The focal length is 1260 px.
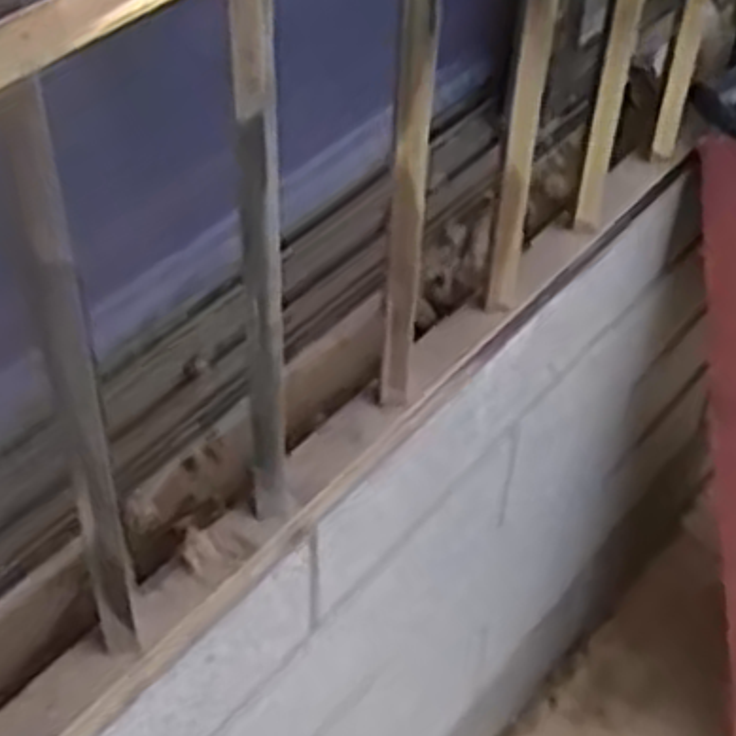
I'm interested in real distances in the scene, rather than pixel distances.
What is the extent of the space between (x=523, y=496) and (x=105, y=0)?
0.790 metres

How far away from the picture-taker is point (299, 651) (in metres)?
0.934

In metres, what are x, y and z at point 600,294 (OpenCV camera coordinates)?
(0.200, -0.063, 1.069)

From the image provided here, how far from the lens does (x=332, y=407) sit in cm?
86.8

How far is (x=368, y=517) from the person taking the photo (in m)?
0.903

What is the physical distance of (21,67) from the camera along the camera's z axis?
1.401 ft

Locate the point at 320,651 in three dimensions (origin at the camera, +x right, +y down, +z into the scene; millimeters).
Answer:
(-35, 213, 964)

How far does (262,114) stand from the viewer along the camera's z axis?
1.885 feet

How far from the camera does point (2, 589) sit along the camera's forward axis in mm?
777

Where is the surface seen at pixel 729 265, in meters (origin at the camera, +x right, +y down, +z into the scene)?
(0.322, -0.091, 1.100)

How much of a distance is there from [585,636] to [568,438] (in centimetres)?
59.8

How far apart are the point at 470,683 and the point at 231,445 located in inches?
22.18

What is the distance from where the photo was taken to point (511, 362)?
1.008 metres

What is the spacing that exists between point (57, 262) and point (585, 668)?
129.1 cm

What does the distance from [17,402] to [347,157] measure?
0.309 meters

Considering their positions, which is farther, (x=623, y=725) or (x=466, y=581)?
(x=623, y=725)

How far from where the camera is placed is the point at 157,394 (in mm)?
882

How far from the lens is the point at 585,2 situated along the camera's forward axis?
0.990 m

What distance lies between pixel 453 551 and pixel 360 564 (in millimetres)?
148

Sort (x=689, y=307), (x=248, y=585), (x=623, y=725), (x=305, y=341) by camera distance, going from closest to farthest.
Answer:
(x=248, y=585) → (x=305, y=341) → (x=689, y=307) → (x=623, y=725)

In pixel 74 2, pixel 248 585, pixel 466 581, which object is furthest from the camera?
pixel 466 581

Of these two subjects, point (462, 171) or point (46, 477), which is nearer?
point (46, 477)
